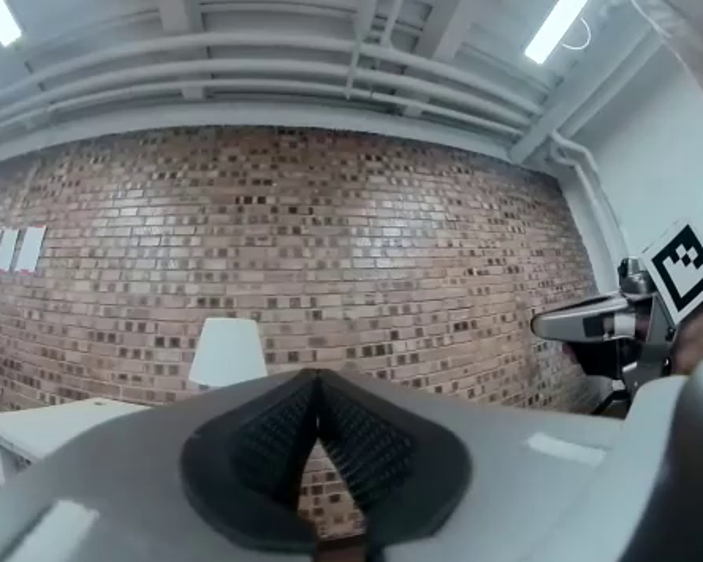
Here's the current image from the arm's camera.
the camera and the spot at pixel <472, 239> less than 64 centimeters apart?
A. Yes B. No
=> B
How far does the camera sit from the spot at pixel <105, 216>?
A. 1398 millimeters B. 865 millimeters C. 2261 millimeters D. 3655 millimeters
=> B
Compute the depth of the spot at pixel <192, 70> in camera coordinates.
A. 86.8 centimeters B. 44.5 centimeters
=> A
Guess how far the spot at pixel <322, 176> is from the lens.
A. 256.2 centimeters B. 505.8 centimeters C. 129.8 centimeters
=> C
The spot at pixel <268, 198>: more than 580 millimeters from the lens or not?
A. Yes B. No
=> A
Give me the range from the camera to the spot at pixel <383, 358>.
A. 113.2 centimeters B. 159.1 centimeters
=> A
